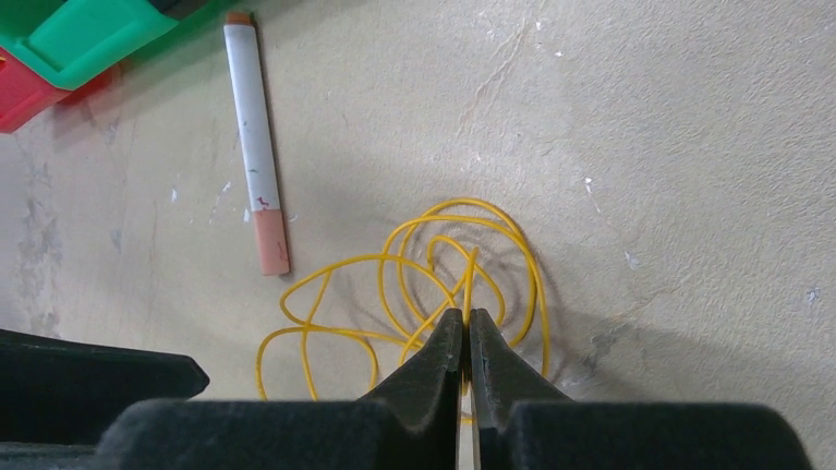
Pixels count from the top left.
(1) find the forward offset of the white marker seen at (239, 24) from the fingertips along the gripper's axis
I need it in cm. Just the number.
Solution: 14.2
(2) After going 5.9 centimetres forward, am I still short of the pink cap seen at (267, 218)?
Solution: Yes.
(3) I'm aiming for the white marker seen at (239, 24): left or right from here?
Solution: left
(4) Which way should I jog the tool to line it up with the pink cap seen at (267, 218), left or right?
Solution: left
